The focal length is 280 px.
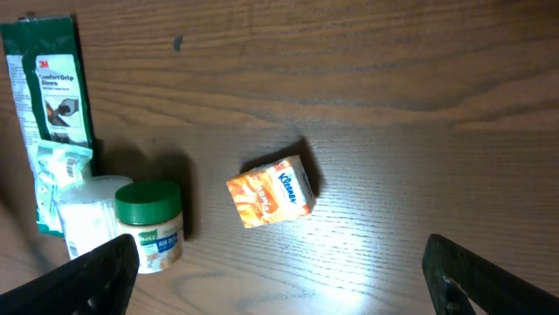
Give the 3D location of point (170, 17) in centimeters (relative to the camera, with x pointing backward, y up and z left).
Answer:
(-28.1, 13.8, 10.6)

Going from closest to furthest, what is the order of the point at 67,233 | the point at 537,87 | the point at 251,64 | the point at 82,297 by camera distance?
the point at 82,297
the point at 537,87
the point at 251,64
the point at 67,233

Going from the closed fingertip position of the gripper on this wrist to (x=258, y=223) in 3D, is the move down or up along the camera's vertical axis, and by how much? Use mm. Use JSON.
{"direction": "down", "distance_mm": 29}

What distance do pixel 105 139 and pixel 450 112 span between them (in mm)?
376

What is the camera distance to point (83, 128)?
351mm

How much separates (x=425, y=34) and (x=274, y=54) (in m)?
0.12

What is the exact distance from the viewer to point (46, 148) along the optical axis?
0.36m

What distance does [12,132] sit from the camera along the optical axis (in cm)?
42.0

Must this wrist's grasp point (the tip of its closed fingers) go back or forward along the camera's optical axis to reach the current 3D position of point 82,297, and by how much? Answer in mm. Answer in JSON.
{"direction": "back", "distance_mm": 22}

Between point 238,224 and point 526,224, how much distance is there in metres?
0.26

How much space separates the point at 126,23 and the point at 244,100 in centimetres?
15.9

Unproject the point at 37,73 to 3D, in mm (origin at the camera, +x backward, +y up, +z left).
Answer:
(-348, 103, 297)

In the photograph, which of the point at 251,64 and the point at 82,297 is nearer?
the point at 82,297

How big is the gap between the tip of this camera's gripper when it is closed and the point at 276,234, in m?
0.21

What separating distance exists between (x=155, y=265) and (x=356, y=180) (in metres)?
0.22

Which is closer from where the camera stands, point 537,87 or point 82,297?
point 82,297

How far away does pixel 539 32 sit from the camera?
187 millimetres

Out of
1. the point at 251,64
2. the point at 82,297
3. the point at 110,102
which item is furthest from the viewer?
the point at 110,102

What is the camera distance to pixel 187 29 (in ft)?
0.91

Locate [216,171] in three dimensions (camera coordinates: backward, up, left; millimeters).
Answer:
(-307, -17, 66)

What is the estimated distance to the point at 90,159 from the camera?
13.80 inches

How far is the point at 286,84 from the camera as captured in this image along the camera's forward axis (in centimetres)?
25.6

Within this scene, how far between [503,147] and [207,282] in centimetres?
33.8

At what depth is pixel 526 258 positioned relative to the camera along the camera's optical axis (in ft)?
0.73

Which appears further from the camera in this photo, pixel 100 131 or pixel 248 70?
pixel 100 131

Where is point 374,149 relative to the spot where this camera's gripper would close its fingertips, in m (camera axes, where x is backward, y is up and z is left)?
(-0.148, 0.041, -0.084)

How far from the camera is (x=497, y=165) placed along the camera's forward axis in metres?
0.21
